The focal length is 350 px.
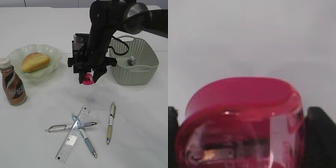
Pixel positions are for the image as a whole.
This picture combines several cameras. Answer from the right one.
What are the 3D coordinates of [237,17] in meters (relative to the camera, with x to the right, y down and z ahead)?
(-0.007, -0.033, 0.176)

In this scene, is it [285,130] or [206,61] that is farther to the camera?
[206,61]

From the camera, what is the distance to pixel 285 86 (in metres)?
0.112

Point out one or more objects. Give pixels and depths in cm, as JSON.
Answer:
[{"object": "pink pencil sharpener", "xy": [242, 146], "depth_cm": 10.7}]

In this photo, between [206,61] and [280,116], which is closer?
[280,116]

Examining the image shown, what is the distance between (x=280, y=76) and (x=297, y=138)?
3.06 inches

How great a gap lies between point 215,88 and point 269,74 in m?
0.078

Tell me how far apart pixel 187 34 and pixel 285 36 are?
0.167ft

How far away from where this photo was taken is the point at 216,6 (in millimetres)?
175

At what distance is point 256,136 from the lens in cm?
10.6

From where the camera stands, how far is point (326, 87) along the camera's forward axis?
0.599 ft

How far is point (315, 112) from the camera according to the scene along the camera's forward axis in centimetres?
11.5

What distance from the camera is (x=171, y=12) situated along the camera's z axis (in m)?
0.180

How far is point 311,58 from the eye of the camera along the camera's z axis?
17.8 centimetres

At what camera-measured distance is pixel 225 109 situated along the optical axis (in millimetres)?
103

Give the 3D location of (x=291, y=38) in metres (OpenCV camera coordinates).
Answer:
(0.020, -0.023, 0.176)
